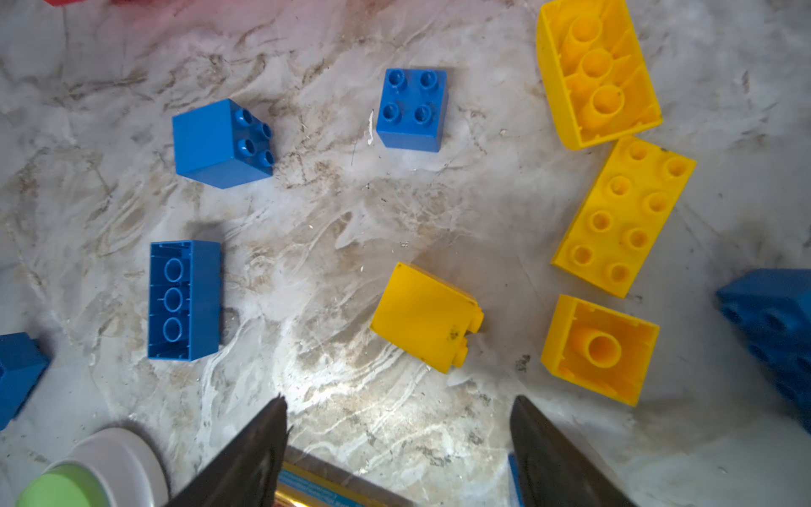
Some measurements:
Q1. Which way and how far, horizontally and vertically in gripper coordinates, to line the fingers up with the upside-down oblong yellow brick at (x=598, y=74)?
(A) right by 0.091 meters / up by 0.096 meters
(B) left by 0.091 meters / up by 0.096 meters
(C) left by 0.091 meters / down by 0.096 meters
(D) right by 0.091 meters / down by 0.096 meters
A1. A

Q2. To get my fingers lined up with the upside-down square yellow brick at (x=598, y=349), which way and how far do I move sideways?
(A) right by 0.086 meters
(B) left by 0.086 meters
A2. A

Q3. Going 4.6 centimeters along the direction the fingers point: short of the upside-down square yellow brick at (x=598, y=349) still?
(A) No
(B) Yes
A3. A

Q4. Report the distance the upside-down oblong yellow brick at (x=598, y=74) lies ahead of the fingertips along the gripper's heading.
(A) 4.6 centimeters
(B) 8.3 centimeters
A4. B

